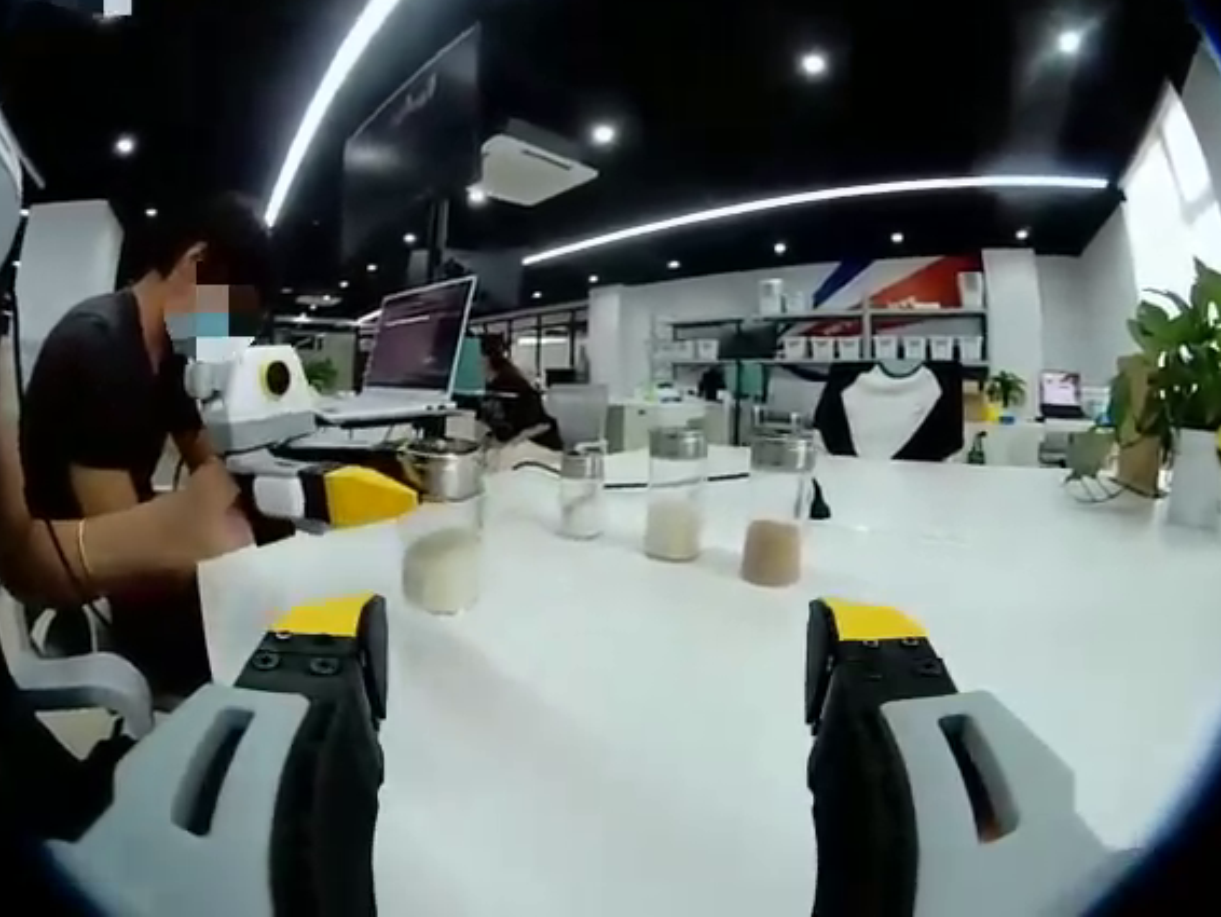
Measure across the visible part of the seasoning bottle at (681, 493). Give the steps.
Real size ≈ 4.9 cm
Edge pixels: (647, 492), (701, 495)
Apparent size = sqrt((701 - 647)^2 + (495 - 492)^2) = 54 px
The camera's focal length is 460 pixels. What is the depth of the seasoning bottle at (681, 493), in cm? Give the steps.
Depth = focal length * real size / apparent size = 460 * 4.9 / 54 = 41.7 cm
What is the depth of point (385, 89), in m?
2.293
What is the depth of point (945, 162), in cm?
268.0
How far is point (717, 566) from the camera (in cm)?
38.6
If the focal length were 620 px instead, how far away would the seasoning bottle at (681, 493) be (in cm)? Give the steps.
Depth = focal length * real size / apparent size = 620 * 4.9 / 54 = 56.3 cm
